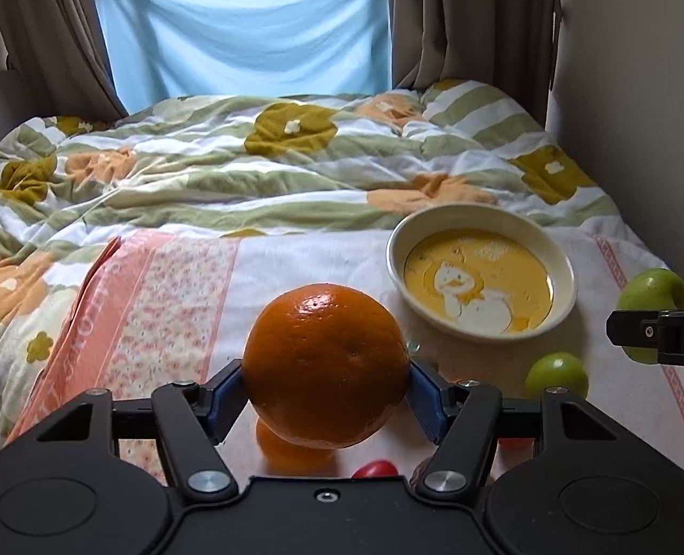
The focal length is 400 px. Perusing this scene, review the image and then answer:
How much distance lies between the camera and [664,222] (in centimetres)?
79.8

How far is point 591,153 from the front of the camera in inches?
43.28

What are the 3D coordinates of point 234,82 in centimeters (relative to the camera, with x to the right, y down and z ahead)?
(-43.4, -79.8, 145.6)

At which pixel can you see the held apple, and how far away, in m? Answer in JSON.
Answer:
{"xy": [653, 290], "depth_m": 0.166}

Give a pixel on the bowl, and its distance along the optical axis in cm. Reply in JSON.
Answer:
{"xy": [565, 258], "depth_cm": 38.3}

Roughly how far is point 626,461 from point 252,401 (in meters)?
0.112

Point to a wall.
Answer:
(683,65)

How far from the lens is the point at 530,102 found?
132.6cm

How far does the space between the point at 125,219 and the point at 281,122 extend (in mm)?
498

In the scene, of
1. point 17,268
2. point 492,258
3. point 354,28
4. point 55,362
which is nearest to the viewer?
point 55,362

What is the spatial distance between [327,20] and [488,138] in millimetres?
807

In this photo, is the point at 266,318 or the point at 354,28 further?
the point at 354,28

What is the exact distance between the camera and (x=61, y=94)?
1220 mm

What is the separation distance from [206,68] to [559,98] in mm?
1391

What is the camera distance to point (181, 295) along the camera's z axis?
0.410 meters

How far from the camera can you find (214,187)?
890 millimetres

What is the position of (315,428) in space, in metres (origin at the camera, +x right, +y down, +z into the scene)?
(-0.008, 0.048, 0.121)

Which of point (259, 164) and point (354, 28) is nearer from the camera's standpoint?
point (259, 164)

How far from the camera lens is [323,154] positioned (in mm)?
945

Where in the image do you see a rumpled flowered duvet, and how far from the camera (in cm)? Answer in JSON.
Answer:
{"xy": [226, 161], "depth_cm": 99.7}

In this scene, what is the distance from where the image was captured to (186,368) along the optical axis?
0.343 m
